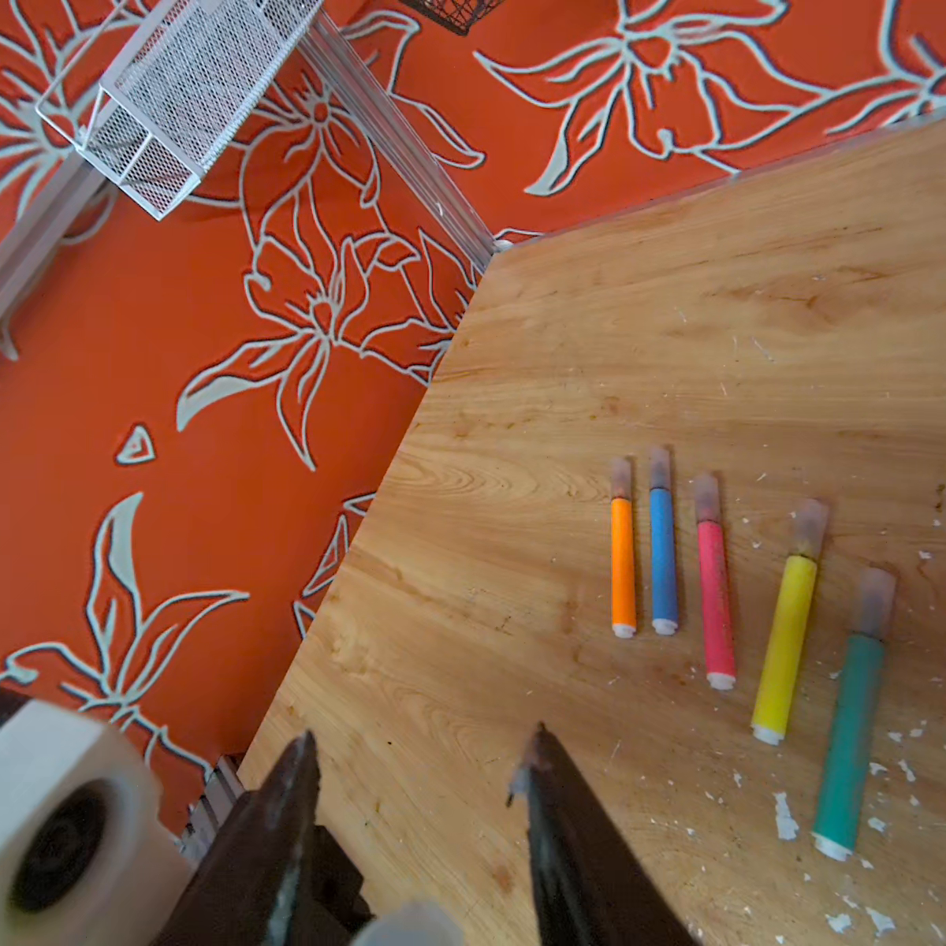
Operator: How far must the arm move sideways so the gripper is aligned with the orange pen near 625,616 in centimetres?
Robot: 14.3 cm to the right
Operator: Give me the depth of the orange pen near 625,616. Use centimetres.
Robot: 36.4 cm
Operator: Along the viewing direction, how far away is the blue pen near 662,510 in centimetres?
Robot: 38.4 cm
Operator: Compute the lateral displacement of the blue pen near 662,510 from the center of the fingertips. Use centimetres.
Robot: 17.9 cm to the right
